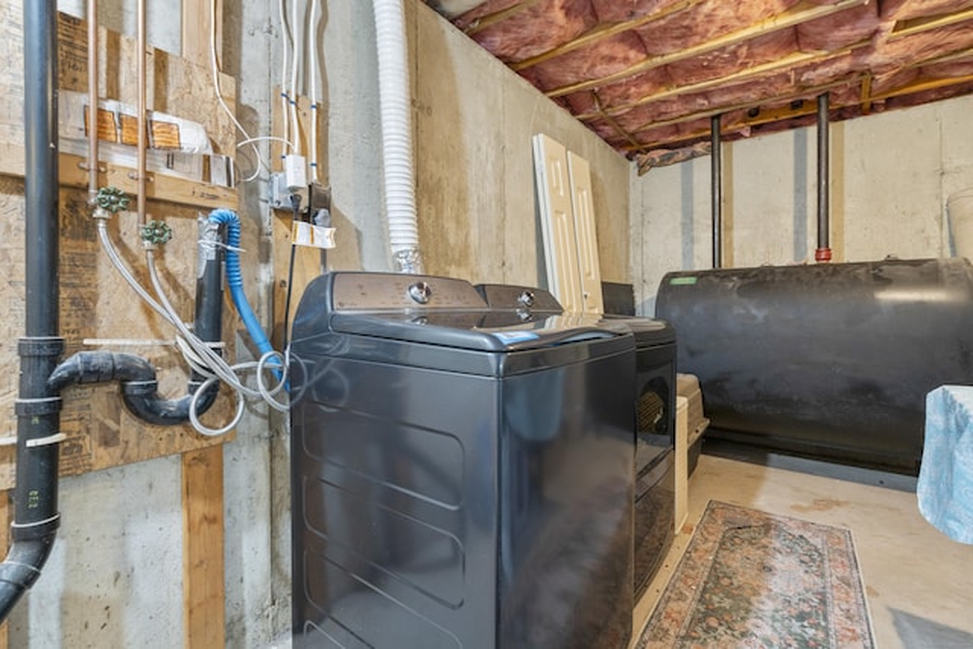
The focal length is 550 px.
Which of the blue coiled hose and the metal pipe near (823,181) is at the greater distance from the camera?
Answer:
metal pipe
Which of the spot at pixel (827,376) and the washer lid is at the greater distance from the camera?
Answer:
spot at pixel (827,376)
Which of the plumbing drain pipe near (142,368) and the spot at pixel (801,427) is at the greater distance from the camera?
Answer:
spot at pixel (801,427)
Give the depth of the spot at pixel (306,6) relative to the camera. In cm, please.
Answer:
160
What is the distance between the camera and the spot at pixel (359,243)? In cm, please.
Answer:
178
